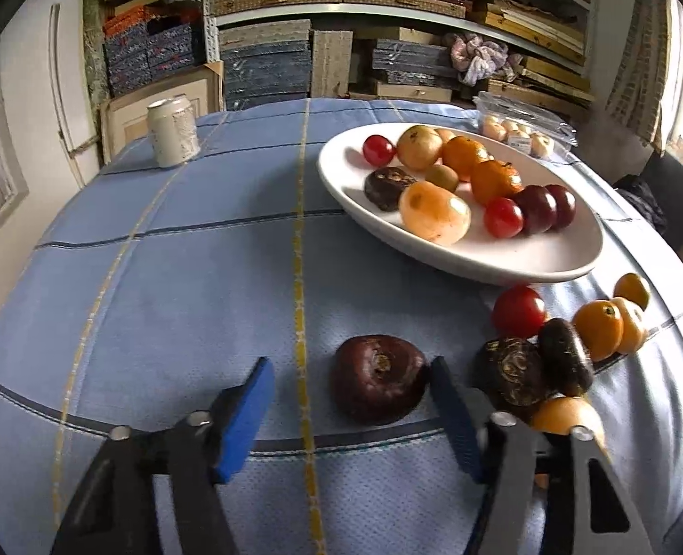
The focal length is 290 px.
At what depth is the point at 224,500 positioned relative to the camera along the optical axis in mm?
89

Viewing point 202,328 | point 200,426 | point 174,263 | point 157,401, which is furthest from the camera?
point 174,263

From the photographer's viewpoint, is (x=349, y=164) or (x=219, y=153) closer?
(x=349, y=164)

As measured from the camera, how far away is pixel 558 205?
0.190 meters

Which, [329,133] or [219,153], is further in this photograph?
[329,133]

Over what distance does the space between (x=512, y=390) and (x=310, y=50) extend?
136.2cm

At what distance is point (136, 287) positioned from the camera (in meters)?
0.170

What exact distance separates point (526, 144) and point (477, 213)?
0.273 metres

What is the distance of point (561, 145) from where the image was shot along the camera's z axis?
0.348 meters

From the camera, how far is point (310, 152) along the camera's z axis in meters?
0.315

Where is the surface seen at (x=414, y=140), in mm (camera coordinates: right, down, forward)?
(67, -129, 242)

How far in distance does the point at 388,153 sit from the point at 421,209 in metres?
0.118

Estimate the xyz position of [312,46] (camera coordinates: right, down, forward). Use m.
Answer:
(-0.134, -0.994, 0.951)

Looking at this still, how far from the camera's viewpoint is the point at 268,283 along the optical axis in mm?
173

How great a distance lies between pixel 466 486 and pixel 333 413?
0.233 ft

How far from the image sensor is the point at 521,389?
10.3 cm

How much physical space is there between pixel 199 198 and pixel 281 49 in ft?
3.725

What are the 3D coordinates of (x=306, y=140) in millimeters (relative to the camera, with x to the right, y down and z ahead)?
(-46, -179, 346)

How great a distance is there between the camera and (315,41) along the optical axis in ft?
3.057

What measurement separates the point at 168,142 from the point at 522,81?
144.5 cm

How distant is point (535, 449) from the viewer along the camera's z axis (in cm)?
5.8

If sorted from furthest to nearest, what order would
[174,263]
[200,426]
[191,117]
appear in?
1. [191,117]
2. [174,263]
3. [200,426]
